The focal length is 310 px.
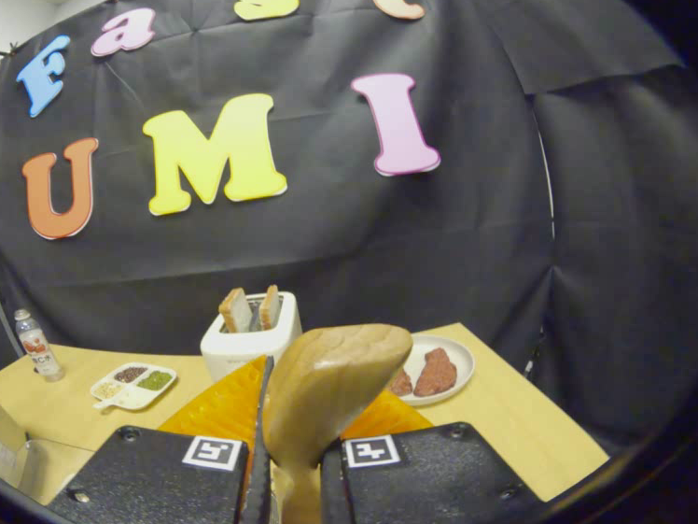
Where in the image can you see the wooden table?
(509, 431)

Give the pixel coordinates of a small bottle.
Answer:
[38,346]

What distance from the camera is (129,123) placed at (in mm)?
564

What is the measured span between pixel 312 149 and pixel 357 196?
16.4 cm

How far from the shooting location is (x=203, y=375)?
0.507m

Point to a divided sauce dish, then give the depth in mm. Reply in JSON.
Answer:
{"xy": [134, 386], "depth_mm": 426}

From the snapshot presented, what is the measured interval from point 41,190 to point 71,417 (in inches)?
29.69

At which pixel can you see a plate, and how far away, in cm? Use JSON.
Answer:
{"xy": [465, 371], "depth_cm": 44.8}

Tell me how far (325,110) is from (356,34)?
0.318m

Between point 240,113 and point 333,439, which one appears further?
point 240,113

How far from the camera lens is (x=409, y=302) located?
734 millimetres

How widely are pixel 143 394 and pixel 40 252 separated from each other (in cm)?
65.2

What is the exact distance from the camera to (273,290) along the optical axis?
0.491m

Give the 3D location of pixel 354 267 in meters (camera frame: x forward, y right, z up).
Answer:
(0.702, 0.013, -0.015)

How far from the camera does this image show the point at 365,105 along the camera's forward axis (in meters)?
0.650

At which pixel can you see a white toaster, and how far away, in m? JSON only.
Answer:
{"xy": [252, 341], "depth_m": 0.355}

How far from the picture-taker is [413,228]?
703 mm

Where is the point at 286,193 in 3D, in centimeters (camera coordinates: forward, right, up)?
(66.3, -13.9, 17.6)

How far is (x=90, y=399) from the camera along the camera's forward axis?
364 mm

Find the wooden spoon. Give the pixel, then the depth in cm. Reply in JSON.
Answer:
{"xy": [328, 389], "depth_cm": 7.0}

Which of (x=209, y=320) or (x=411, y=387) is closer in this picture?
(x=411, y=387)

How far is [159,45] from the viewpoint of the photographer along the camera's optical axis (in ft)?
1.725
